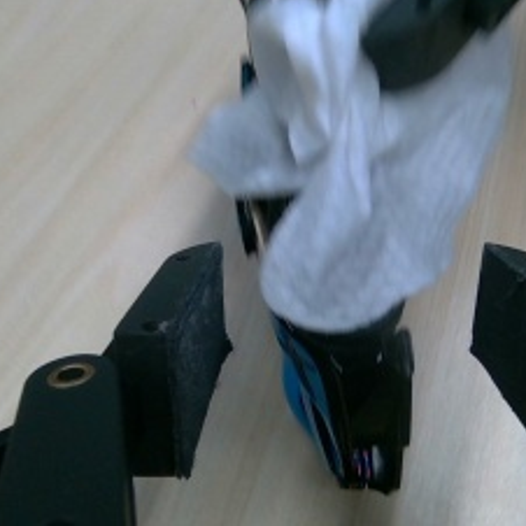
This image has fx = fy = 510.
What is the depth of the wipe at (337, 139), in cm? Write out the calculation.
True size: about 4.9 cm
Opposite edges: (242, 100), (472, 195)
Size in pixels = sqrt((472 - 242)^2 + (195 - 100)^2) = 249 px
Depth = focal length * true size / size in pixels = 510 * 4.9 / 249 = 10.0 cm
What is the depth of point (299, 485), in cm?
13.7
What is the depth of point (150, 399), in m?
0.063
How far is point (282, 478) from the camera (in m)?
0.138
